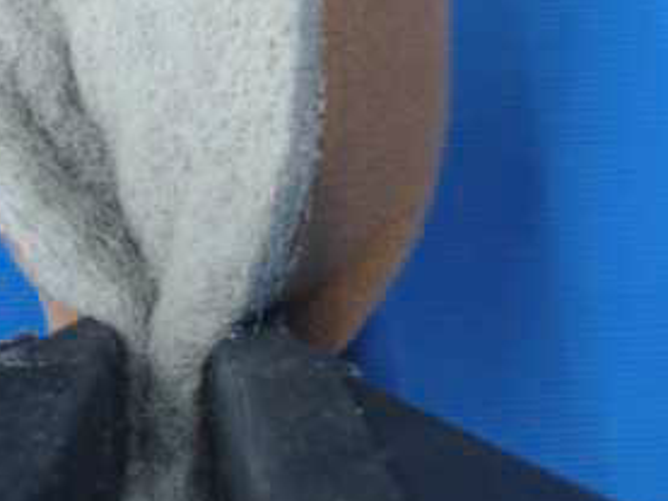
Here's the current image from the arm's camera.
Give me the depth of the point at 447,393. [m] Reply in plain English. Answer: 0.183 m.
camera to the point at 560,251 distance pls
[m] Reply in plain English. Answer: I'd estimate 0.184 m.
what depth is the point at 466,446 at
[m] Reply in plain English. Answer: It's about 0.107 m away.
Are the camera and the point at 493,39 separated by more than 0.1 m? Answer yes or no. Answer: Yes.
